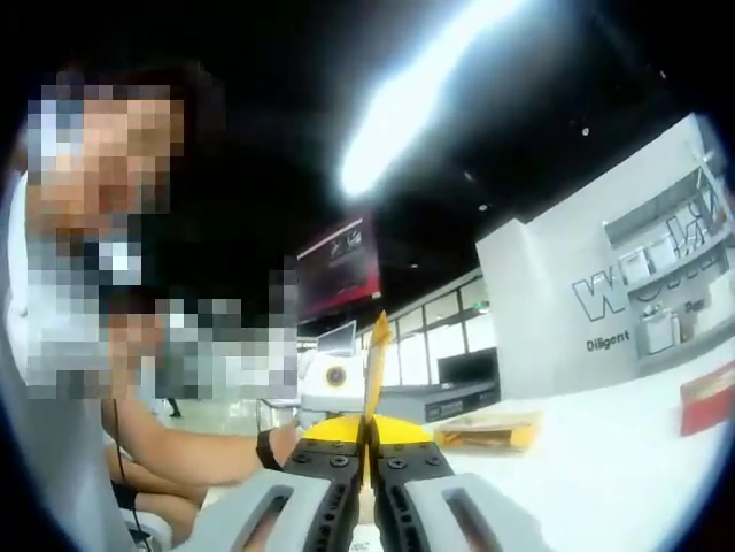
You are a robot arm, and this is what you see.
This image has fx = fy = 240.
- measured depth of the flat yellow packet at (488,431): 0.4m
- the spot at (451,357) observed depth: 3.7m
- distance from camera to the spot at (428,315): 4.6m
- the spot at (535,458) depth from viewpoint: 0.3m
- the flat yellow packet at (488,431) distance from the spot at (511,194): 2.9m
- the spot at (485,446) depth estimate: 0.4m
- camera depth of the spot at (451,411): 2.2m
